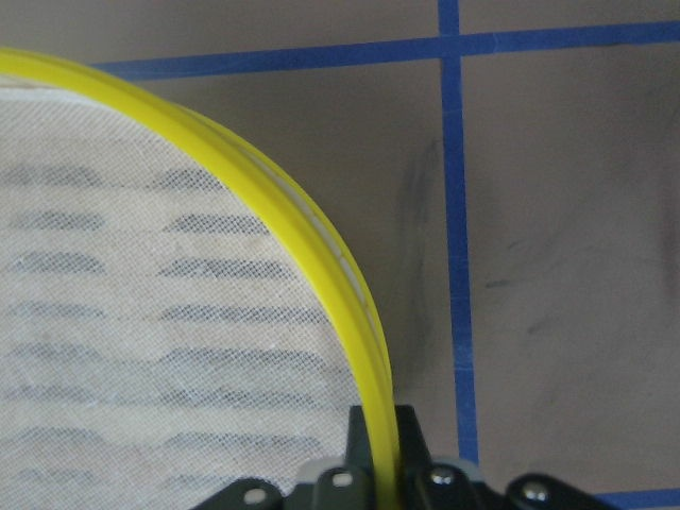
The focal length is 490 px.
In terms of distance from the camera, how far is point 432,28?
237 millimetres

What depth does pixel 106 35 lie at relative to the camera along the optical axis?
0.239 meters

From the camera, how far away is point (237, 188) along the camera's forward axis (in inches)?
5.21

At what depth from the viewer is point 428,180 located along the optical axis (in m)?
0.243

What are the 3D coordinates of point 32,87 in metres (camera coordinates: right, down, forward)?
(-0.090, -0.047, 0.140)

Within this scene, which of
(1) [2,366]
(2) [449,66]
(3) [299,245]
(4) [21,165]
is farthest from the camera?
(2) [449,66]

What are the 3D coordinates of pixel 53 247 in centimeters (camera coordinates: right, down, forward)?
(-10.8, -0.2, 18.1)

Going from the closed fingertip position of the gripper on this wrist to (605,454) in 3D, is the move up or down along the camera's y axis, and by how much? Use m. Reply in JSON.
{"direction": "down", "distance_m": 0.045}

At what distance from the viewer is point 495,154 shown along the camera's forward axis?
242 mm

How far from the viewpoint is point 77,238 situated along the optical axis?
7.13 inches

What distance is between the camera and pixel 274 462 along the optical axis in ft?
0.611

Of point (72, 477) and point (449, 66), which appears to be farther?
point (449, 66)

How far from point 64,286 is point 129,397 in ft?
0.161

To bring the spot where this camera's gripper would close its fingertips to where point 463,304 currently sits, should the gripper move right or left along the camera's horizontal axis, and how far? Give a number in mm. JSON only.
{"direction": "right", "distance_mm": 48}

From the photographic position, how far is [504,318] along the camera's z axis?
9.77 inches

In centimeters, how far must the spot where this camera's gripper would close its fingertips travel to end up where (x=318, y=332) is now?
4.1

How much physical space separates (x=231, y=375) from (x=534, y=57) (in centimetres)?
20.2

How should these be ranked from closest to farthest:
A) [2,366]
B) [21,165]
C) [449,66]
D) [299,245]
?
[299,245]
[21,165]
[2,366]
[449,66]

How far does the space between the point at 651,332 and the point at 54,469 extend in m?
0.281

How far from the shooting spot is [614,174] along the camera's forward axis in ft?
0.793

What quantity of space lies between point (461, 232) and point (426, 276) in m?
0.028

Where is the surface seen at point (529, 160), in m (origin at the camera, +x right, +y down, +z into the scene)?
(0.090, -0.045, 0.242)

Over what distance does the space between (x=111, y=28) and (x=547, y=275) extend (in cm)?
24.8

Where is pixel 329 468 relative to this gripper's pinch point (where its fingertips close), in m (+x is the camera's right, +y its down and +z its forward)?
(-0.015, -0.008, -0.043)

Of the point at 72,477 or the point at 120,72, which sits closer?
the point at 72,477

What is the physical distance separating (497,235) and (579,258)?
0.043 meters

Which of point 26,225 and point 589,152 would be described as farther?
point 589,152
